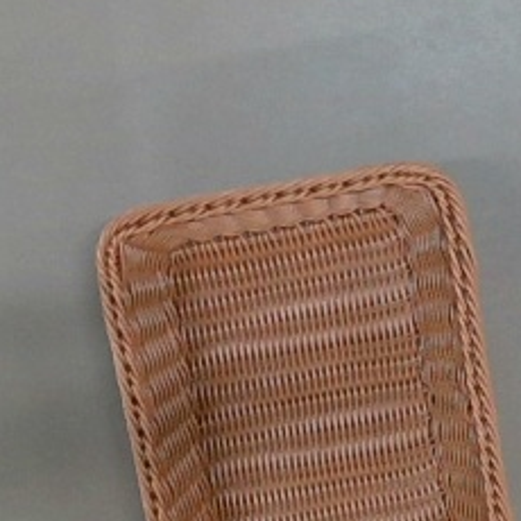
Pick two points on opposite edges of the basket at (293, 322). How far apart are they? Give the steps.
True size ~ 24.5 cm
Opposite edges: (133, 456), (491, 396)
Size in pixels = sqrt((491 - 133)**2 + (456 - 396)**2) = 363 px
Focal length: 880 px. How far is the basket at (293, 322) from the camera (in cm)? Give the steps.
Distance from the camera = focal length * true size / size in pixels = 880 * 24.5 / 363 = 59.4 cm
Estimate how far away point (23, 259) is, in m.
0.64
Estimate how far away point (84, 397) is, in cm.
64.9
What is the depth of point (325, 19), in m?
0.62
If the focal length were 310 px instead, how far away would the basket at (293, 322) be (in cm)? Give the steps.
Distance from the camera = focal length * true size / size in pixels = 310 * 24.5 / 363 = 20.9 cm
